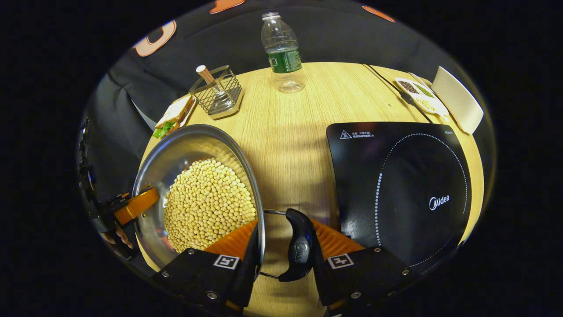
Q: Camera distance of the spot at pixel (x=180, y=241)?
(a) 144mm (b) 91mm (c) 230mm (d) 366mm
A: (a) 144mm
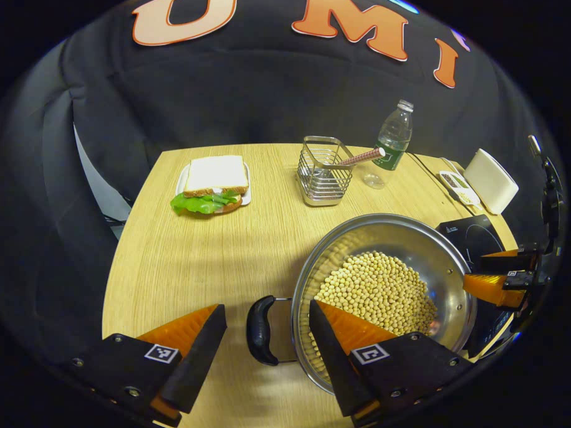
Q: Camera distance of the spot at pixel (x=219, y=233)?
(a) 159mm (b) 85mm (c) 45mm (d) 298mm
A: (d) 298mm
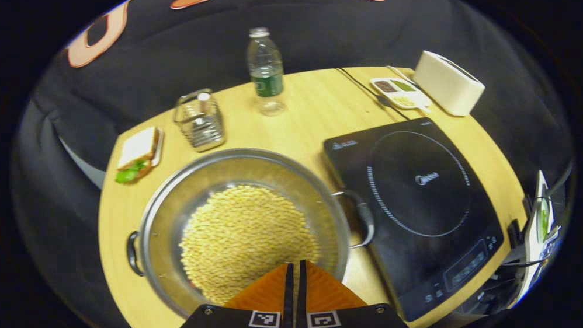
Q: Camera distance of the induction cooktop located at (x=420, y=210)?
(a) 374mm (b) 206mm (c) 678mm
A: (b) 206mm
